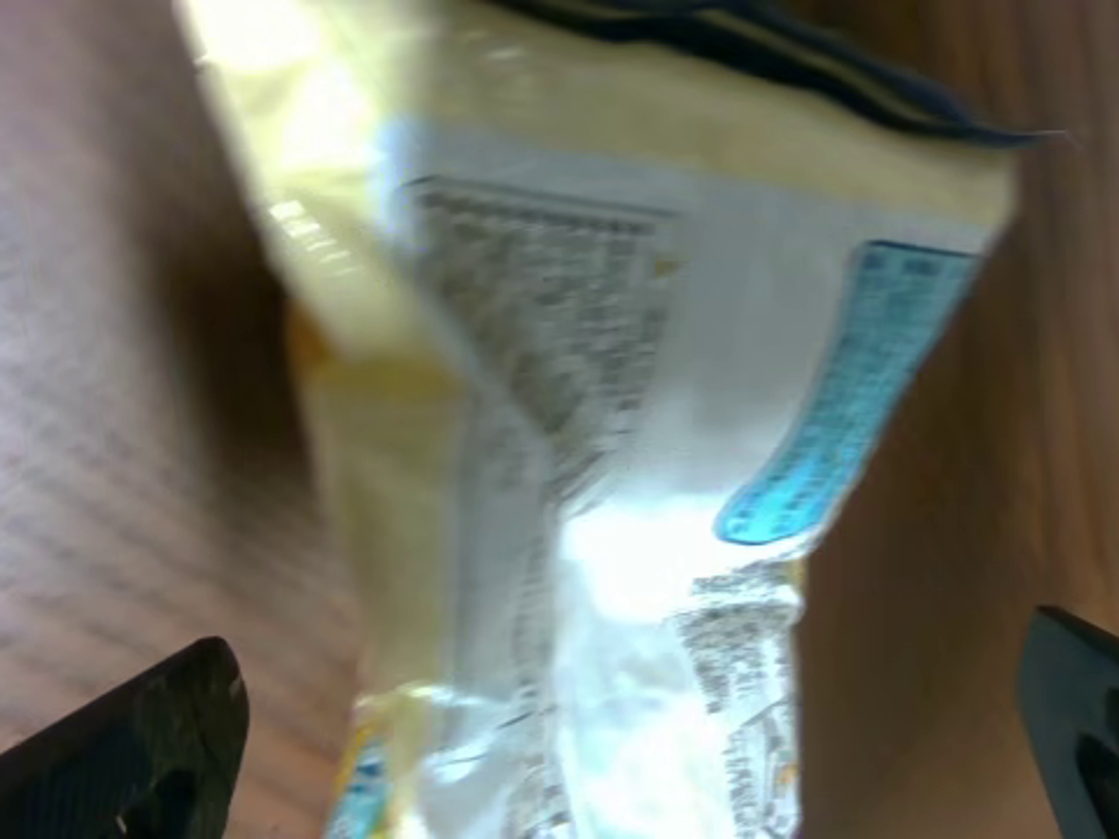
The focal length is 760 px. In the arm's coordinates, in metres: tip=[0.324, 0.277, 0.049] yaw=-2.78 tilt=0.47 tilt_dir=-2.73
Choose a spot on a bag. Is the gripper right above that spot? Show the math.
Bag: at (625, 259)
Going straight down, the gripper lands at: (545, 601)
Offset right in the image ≈ 0.013 m
Offset up in the image ≈ 0.049 m
Image right, in the arm's axes = (cos(yaw), sin(yaw)) = (cos(-2.78), sin(-2.78)) = (-0.935, -0.354)
Image up, in the arm's axes = (-sin(yaw), cos(yaw)) = (0.354, -0.935)
Move = offset right × image right + offset up × image up = 0.013 × (-0.935, -0.354) + 0.049 × (0.354, -0.935) = (0.005, -0.050) m
Goal = tip + move = (0.324, 0.277) + (0.005, -0.050) = (0.329, 0.227) m
Length of the move = √(0.005² + (-0.050)²) = 0.050 m
Lined up (within 0.02 m)? 0.050 ≥ 0.02, so no
